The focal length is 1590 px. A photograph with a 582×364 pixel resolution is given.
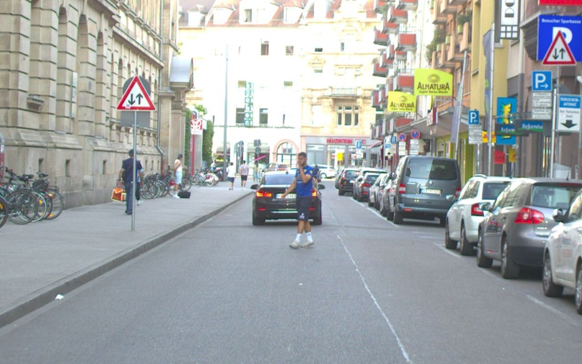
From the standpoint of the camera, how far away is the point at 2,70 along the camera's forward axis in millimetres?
39261

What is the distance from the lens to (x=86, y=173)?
45921 mm

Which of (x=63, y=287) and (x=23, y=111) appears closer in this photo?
(x=63, y=287)

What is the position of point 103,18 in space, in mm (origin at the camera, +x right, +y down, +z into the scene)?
(-6032, -5214, 51024)

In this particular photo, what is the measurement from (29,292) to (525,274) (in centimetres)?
779

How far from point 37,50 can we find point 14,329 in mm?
26143

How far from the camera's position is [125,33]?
193 ft

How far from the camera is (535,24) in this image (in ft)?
159

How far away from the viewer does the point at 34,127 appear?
40312mm

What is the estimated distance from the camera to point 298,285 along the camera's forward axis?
21.0m

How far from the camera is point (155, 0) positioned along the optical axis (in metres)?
76.6

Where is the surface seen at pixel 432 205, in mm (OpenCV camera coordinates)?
(3998, 661, 44656)

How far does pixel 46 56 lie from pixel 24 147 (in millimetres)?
4244

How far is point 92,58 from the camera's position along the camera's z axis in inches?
1995

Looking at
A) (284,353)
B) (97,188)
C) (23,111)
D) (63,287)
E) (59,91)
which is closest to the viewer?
(284,353)

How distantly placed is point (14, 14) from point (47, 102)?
12.1 feet

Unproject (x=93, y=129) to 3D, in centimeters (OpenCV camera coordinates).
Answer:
(-629, -167, 5073)

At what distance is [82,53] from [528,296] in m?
28.5

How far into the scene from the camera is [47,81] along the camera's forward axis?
42708 millimetres

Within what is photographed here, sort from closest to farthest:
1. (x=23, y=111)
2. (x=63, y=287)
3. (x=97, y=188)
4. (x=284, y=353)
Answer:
(x=284, y=353), (x=63, y=287), (x=23, y=111), (x=97, y=188)

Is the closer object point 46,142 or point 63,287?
point 63,287

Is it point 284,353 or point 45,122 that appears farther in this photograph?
point 45,122

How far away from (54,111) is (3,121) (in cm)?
371
